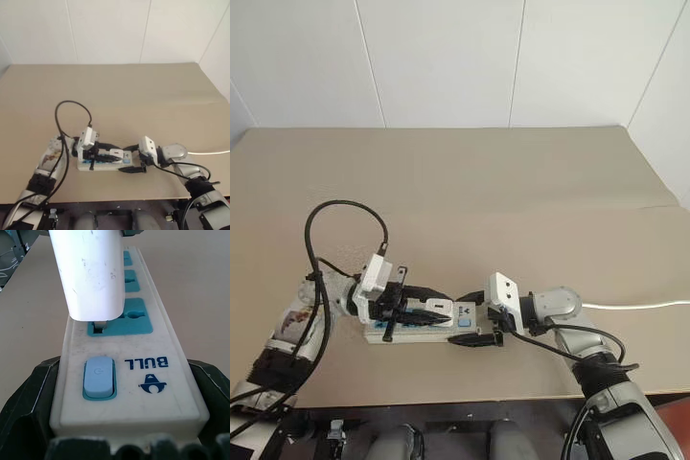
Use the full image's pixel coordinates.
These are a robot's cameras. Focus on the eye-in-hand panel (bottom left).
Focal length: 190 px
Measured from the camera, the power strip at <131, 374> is 77 millimeters away.
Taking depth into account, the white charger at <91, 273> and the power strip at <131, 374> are 42 millimeters apart.
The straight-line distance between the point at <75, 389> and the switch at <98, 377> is 10 millimeters.
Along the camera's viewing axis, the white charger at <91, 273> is 71 millimeters out.
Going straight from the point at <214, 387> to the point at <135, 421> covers 30 millimeters.
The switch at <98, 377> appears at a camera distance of 74 millimeters.
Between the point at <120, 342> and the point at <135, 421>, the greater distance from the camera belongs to the point at <120, 342>.
